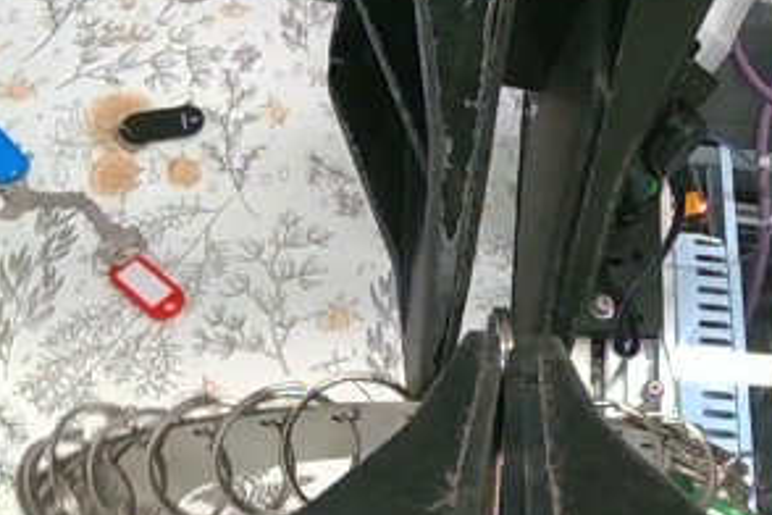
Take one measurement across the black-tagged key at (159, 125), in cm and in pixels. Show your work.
Physical size ≈ 5.1 cm
Edges: (116, 132), (204, 118)
Size in the image = √((204 - 116)² + (132 - 118)²) = 89 px
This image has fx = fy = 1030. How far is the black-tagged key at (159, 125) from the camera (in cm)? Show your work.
Depth = focal length × physical size / size in the image = 1030 × 5.1 / 89 = 59.0 cm
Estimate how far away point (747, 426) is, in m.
0.553
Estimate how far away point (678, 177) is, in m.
0.638
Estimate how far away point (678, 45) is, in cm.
15.9
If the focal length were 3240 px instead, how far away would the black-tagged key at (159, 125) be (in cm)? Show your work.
Depth = focal length × physical size / size in the image = 3240 × 5.1 / 89 = 185.7 cm
